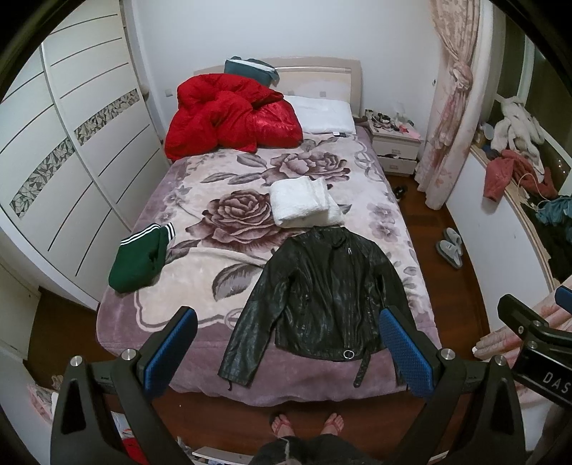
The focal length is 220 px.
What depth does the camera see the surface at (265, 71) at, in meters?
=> The depth is 1.424 meters.
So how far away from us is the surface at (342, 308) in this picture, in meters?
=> That's 0.753 meters.
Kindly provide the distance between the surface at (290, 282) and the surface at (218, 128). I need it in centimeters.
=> Approximately 119.1 centimeters.
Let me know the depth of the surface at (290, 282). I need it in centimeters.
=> Estimated at 82.5 centimeters.
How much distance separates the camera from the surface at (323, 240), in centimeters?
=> Roughly 93.2 centimeters from the viewpoint.
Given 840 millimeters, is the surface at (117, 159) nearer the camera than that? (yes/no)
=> no
